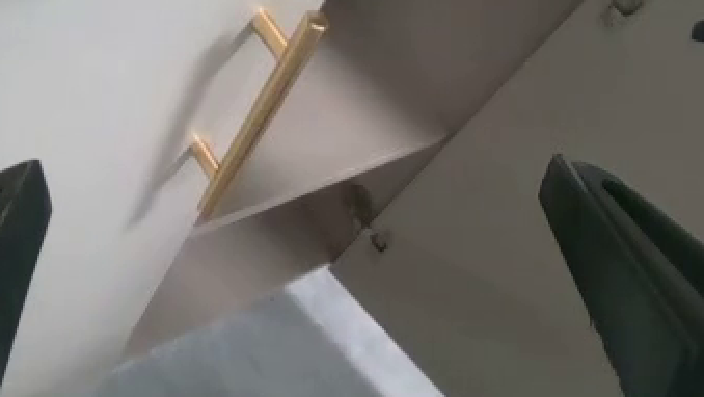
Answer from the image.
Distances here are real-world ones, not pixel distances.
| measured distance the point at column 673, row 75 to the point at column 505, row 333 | 14.3 inches |
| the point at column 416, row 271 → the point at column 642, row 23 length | 15.8 inches |
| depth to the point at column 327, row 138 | 27.1 inches |
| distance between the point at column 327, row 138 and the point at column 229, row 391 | 16.7 inches |
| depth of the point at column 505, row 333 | 33.8 inches |
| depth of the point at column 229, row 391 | 36.2 inches |
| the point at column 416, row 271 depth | 35.6 inches |
